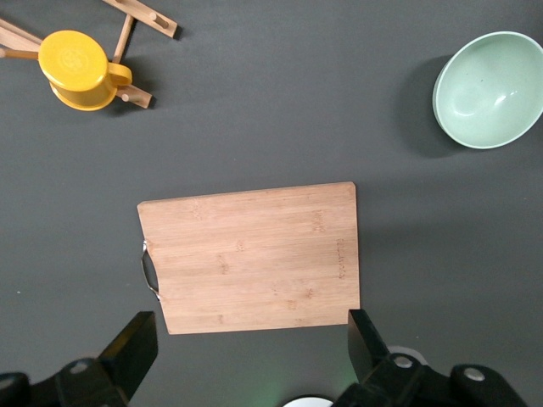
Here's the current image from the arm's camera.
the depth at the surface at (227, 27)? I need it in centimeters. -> 43.8 cm
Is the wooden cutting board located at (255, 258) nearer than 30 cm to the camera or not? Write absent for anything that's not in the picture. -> no
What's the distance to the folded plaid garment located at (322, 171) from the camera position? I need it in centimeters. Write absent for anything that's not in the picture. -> absent
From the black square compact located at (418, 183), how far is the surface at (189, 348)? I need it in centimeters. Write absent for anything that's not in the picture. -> absent
